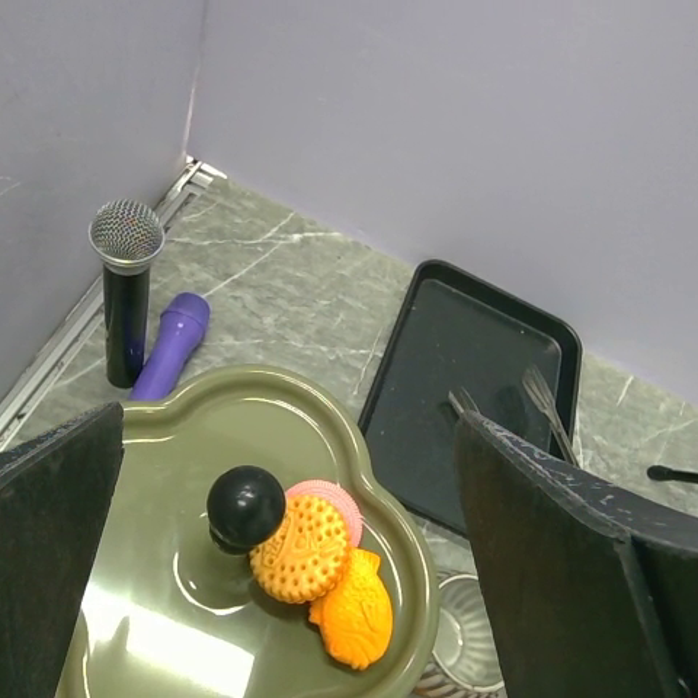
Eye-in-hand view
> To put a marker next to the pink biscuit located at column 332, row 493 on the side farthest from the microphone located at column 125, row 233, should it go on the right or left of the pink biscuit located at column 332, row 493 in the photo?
right
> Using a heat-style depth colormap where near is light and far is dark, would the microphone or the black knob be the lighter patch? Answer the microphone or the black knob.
the black knob
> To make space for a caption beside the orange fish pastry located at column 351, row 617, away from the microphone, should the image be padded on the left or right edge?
right
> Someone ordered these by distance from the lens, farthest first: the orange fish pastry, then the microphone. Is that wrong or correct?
wrong
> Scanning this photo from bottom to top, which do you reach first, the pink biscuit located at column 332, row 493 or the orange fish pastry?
the orange fish pastry
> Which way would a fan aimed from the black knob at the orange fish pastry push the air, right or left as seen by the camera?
right
